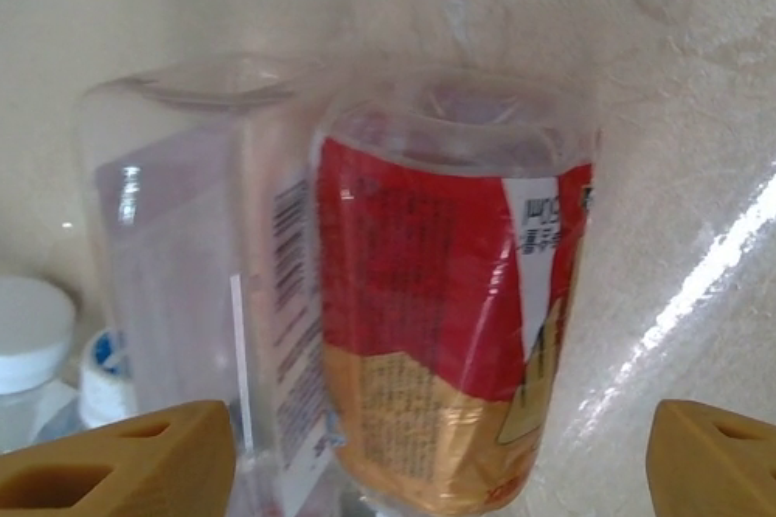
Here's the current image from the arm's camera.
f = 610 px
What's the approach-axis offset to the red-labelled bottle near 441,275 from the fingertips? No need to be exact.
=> Around 0.03 m forward.
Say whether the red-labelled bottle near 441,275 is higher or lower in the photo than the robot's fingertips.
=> In the photo, the red-labelled bottle near 441,275 appears higher than the robot's fingertips.
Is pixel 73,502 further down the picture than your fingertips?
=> Yes.
